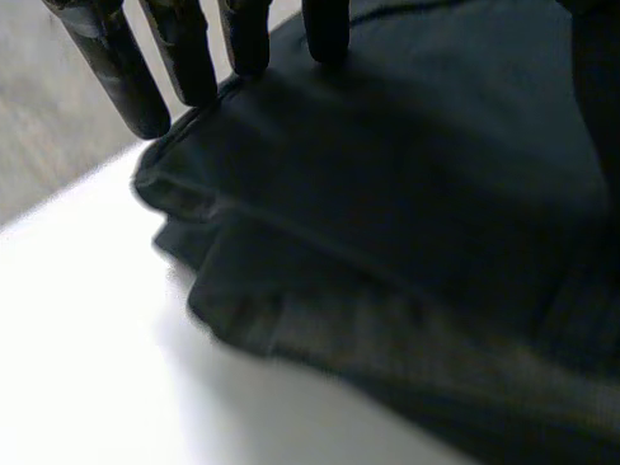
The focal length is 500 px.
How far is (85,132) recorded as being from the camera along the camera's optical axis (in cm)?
59.2

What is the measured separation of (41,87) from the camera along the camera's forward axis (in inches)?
22.08

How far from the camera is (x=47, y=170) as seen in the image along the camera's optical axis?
575 mm

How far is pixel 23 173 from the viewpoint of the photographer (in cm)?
56.3

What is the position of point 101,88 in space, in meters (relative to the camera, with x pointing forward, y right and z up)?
(0.595, -0.240, 0.166)

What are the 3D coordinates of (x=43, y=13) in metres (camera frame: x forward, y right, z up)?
(0.553, -0.282, 0.233)

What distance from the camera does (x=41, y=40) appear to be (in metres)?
0.555

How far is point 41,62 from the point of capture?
0.558 m

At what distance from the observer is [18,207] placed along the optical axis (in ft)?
1.848

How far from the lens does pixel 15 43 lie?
543mm

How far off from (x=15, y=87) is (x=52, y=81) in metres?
0.036

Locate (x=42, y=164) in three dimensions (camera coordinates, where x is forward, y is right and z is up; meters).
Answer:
(0.571, -0.295, 0.075)

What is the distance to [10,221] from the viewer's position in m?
0.557
